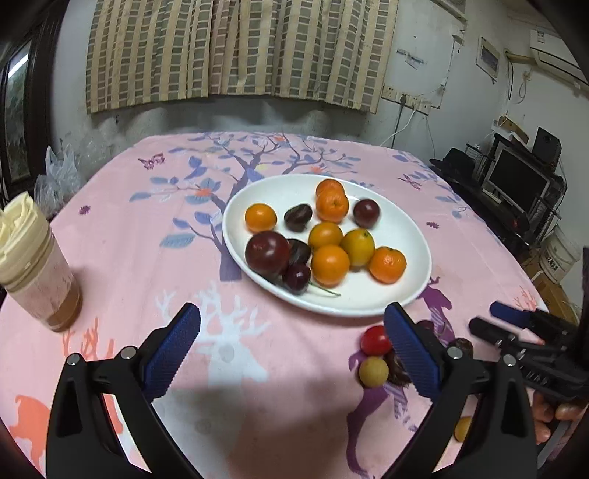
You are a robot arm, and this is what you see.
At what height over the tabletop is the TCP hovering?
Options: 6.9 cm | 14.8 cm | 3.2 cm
6.9 cm
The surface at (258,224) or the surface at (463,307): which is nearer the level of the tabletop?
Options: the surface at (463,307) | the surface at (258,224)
the surface at (463,307)
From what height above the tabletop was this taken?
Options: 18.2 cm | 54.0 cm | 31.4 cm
18.2 cm
